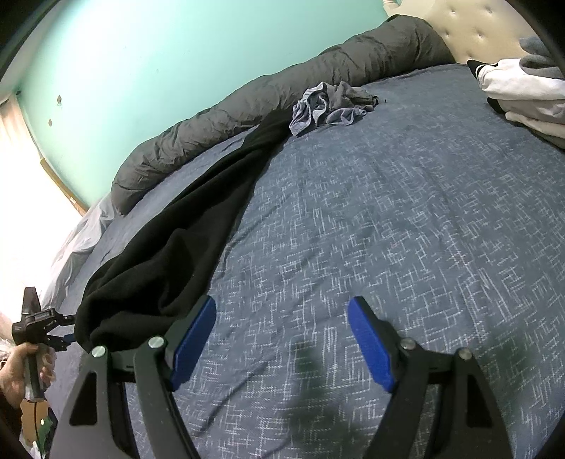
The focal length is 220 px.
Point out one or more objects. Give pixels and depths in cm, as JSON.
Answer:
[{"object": "dark grey rolled duvet", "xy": [283, 88], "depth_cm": 70.6}]

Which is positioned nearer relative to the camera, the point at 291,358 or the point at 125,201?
the point at 291,358

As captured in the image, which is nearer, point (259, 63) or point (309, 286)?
point (309, 286)

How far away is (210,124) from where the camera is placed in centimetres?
78.4

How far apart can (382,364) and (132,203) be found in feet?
3.80

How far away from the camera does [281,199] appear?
306mm

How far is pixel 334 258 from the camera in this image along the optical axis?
0.20m

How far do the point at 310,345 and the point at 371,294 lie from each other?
0.204ft

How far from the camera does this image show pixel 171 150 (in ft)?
2.72

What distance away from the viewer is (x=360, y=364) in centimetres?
12.2

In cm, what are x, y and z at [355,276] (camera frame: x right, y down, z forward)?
(6.3, 3.3, 17.3)

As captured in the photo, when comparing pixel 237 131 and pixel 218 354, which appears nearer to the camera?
pixel 218 354

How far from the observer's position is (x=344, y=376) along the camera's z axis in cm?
12.1

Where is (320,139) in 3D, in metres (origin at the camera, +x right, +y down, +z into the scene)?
(0.081, -0.202, 0.403)

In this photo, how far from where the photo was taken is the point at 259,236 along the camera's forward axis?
10.72 inches

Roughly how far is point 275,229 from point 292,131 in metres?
0.31

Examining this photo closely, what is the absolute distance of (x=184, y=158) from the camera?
0.84 m

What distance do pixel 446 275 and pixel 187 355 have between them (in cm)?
17.3
